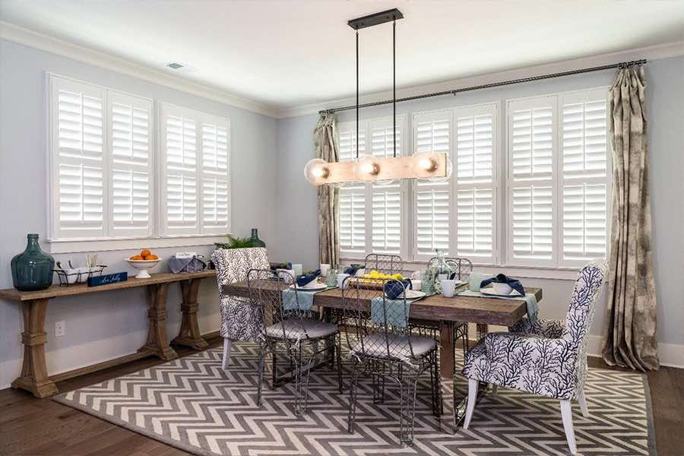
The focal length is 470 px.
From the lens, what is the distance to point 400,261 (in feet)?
16.4

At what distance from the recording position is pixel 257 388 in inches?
142

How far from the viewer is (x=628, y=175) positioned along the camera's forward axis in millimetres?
4043

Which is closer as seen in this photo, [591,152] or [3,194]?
[3,194]

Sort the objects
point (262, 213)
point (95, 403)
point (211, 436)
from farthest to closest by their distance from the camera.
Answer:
point (262, 213) → point (95, 403) → point (211, 436)

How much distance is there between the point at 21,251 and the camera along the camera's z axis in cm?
366

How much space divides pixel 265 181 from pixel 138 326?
93.7 inches

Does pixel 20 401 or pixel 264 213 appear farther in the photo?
pixel 264 213

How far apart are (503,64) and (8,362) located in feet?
16.1

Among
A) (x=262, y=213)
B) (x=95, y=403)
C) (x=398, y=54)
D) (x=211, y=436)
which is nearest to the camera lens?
(x=211, y=436)

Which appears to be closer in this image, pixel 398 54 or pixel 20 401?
pixel 20 401

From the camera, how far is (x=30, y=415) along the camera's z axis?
3.13 m

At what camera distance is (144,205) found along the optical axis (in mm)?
4527

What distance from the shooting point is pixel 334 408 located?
10.6 ft

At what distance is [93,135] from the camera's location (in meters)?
4.09

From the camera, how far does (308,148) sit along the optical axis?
5945mm

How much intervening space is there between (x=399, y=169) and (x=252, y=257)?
5.78ft

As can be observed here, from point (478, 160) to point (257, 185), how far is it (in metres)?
2.70

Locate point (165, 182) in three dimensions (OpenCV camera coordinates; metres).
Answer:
(-1.77, -0.45, 4.74)

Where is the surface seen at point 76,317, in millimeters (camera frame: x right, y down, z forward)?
(-2261, 760, 4016)

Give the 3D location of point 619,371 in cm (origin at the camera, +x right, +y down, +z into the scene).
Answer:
(233, 120, 395)

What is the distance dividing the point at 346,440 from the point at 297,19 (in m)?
2.86

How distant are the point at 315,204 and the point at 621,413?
384cm
